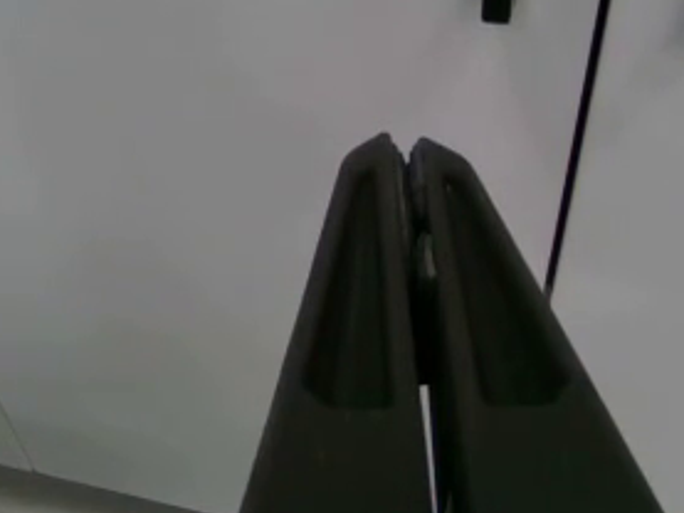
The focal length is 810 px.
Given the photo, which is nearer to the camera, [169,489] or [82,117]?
[82,117]

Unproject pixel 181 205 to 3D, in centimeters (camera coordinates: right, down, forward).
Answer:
(-8.2, -2.6, 41.5)

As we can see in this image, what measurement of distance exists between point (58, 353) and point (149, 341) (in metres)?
0.084

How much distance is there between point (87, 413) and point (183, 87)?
328 millimetres

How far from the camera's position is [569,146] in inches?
12.18

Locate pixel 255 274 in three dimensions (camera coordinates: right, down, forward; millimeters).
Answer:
(-46, 10, 436)

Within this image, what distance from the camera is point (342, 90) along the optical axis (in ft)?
1.077

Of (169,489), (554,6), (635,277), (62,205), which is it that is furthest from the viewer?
(169,489)

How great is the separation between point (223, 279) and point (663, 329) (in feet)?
0.743

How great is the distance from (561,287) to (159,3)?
21.5cm

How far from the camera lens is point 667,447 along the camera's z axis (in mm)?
419

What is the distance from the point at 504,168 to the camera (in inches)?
12.89

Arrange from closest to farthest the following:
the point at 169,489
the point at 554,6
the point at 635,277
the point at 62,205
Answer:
the point at 554,6
the point at 635,277
the point at 62,205
the point at 169,489

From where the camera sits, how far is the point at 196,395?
539 millimetres

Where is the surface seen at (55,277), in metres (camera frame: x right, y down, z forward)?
(-0.173, 0.013, 0.491)

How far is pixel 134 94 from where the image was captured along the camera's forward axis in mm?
371

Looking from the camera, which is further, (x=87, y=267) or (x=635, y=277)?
(x=87, y=267)

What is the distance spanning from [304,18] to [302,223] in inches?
4.63

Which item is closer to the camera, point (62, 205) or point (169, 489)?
point (62, 205)

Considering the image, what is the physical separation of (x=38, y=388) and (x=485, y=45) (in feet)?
1.456

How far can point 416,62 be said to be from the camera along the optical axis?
306 millimetres

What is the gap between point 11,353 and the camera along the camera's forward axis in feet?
1.878

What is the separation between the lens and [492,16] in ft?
0.844
